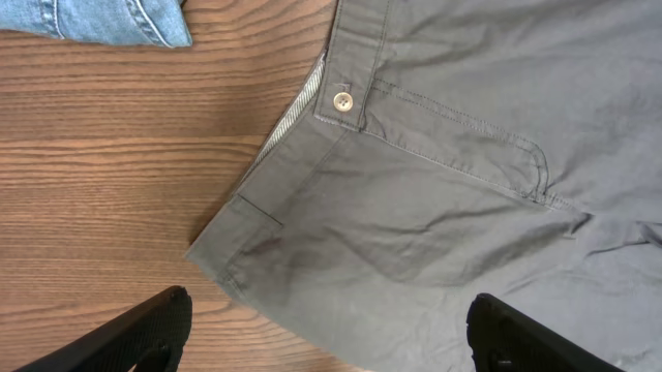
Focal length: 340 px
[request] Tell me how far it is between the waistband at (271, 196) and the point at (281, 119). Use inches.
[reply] approx. 2.7 in
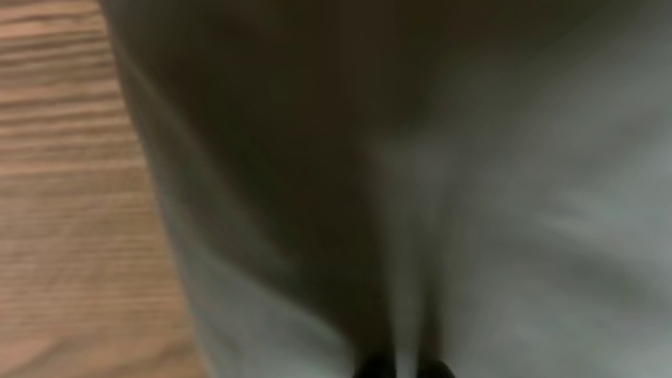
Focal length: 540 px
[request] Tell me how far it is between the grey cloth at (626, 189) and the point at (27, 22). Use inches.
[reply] approx. 4.8 in
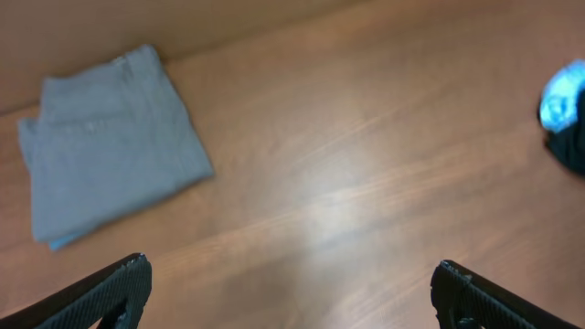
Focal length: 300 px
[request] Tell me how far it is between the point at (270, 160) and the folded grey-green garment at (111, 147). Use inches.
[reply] approx. 10.3 in
